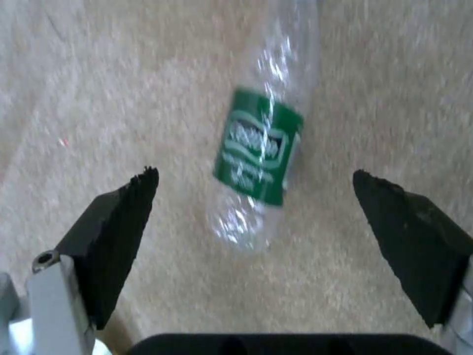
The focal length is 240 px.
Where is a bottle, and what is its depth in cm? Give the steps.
Position in the image: (258, 148)
Opposite edges: (229, 111), (301, 130)
Span in the image = √((301 - 229)² + (130 - 111)²) = 74 px
Real span ≈ 5.5 cm
Depth = focal length × real span / span in the image = 240 × 5.5 / 74 = 17.8 cm
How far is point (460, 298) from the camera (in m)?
0.070
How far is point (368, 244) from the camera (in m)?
0.205
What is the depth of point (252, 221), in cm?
17.8
